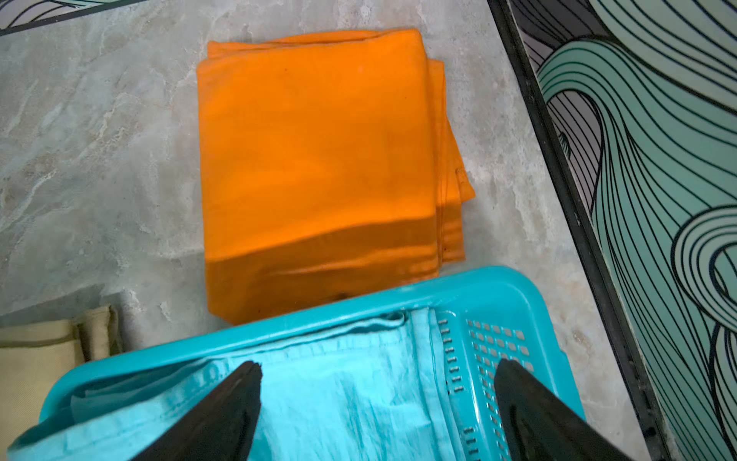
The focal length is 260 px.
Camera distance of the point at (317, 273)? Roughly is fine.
About 27 centimeters.
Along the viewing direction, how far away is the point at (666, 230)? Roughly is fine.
About 25 centimeters.
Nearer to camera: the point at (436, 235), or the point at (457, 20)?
The point at (436, 235).
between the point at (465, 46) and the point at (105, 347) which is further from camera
The point at (465, 46).
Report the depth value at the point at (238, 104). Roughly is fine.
About 28 centimeters.
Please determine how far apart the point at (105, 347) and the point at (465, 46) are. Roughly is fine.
About 51 centimeters.
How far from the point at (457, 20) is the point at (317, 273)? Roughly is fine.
About 34 centimeters.
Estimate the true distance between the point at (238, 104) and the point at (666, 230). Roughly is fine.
About 45 centimeters.
